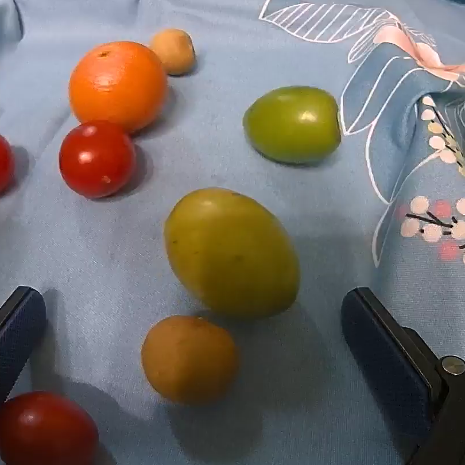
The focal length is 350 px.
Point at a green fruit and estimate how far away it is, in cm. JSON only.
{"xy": [232, 255], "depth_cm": 9.5}
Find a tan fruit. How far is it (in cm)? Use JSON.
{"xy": [171, 45], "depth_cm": 18.7}
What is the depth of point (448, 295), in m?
0.09
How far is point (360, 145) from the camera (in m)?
0.17
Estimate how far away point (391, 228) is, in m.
0.12
